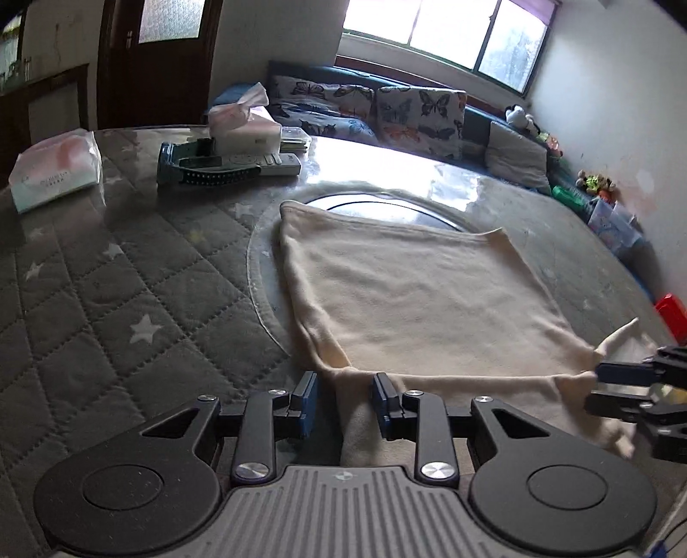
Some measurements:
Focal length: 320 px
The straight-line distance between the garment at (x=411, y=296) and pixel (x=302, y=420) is seven inches.
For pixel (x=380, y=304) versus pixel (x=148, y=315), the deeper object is pixel (x=380, y=304).
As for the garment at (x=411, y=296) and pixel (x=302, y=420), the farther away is the garment at (x=411, y=296).
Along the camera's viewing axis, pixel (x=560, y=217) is twenty-four inches out.
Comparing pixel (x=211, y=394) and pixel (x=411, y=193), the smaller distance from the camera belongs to pixel (x=211, y=394).
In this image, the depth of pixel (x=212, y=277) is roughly nine inches.
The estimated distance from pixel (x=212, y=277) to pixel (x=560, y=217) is twenty-eight inches.
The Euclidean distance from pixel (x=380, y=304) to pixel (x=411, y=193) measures ten inches.
